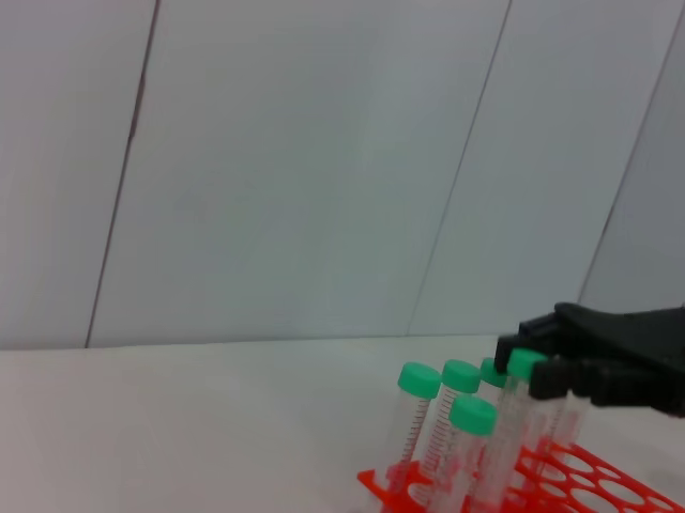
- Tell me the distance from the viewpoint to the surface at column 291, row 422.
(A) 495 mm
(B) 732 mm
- (A)
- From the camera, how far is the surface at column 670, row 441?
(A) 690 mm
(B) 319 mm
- (A)
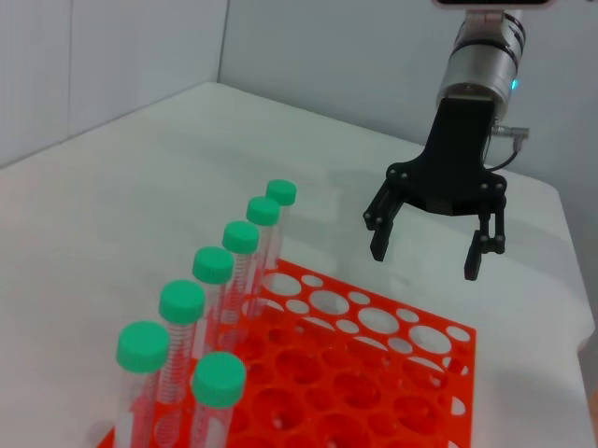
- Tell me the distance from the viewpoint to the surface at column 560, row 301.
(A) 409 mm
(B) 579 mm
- (B)
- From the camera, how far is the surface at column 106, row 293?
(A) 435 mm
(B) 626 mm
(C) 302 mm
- (A)
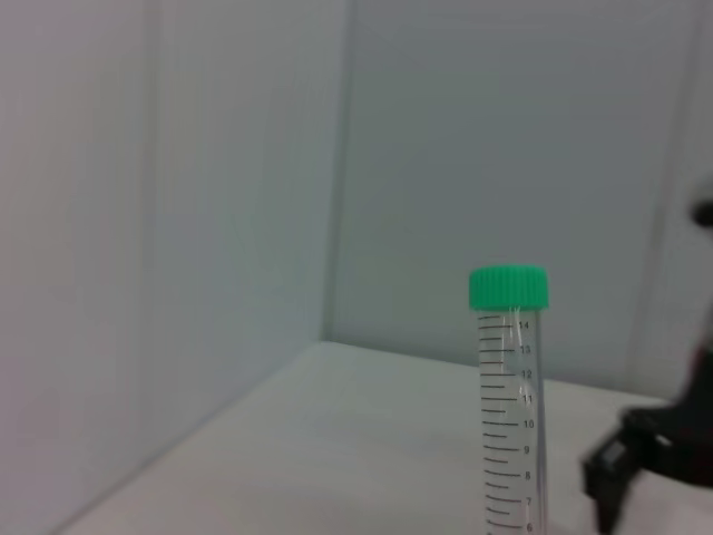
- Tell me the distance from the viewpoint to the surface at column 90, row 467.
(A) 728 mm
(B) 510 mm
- (B)
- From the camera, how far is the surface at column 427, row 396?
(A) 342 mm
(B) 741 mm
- (B)
